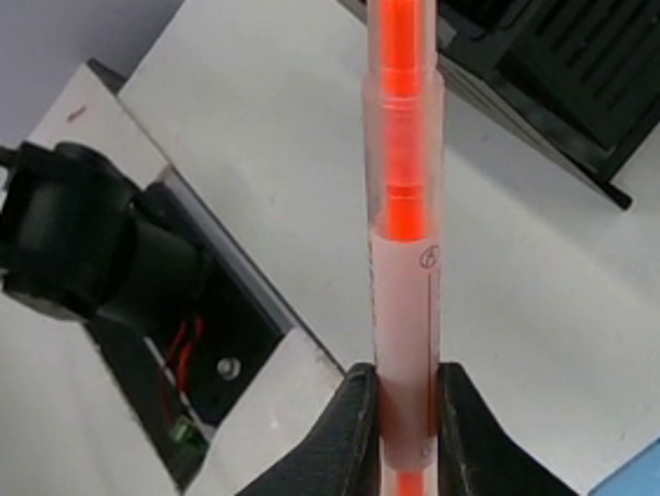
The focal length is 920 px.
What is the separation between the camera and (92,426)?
630 millimetres

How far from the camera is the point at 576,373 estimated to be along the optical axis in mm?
413

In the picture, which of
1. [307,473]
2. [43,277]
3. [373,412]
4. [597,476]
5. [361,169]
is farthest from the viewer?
[361,169]

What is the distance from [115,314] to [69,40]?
0.331m

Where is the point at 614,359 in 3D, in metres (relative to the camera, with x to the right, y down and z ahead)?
(0.127, 0.050, 0.403)

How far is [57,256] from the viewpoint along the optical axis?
49.7cm

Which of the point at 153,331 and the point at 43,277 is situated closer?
the point at 43,277

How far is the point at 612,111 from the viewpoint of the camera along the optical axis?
1.308 ft

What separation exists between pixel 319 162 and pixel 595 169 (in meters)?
0.200

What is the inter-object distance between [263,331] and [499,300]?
0.503ft

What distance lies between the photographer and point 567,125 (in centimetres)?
39.3

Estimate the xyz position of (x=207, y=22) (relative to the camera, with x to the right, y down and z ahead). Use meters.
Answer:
(-0.094, -0.175, 0.727)

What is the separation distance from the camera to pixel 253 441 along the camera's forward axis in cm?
52.0

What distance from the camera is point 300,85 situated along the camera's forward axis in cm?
62.2

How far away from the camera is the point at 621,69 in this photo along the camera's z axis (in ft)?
1.269

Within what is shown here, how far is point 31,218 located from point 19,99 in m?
0.343

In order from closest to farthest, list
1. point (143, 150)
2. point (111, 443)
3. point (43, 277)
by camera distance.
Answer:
point (43, 277) → point (111, 443) → point (143, 150)

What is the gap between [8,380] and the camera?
71.4 centimetres

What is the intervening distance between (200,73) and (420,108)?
61.1 cm

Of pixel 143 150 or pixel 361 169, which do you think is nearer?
pixel 361 169

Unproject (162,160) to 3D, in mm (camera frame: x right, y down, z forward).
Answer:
(-120, -64, 685)

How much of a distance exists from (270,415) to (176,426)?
8.4cm

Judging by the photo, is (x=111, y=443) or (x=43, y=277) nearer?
(x=43, y=277)
